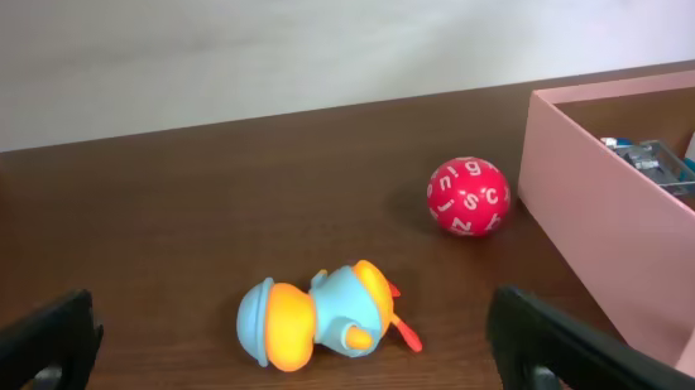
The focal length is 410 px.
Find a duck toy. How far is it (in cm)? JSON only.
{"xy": [339, 316], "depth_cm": 24.8}
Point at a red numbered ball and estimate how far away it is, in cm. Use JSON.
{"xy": [468, 187], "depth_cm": 31.8}
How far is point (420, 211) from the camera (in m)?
0.382
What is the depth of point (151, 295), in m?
0.341
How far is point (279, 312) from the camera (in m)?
0.248
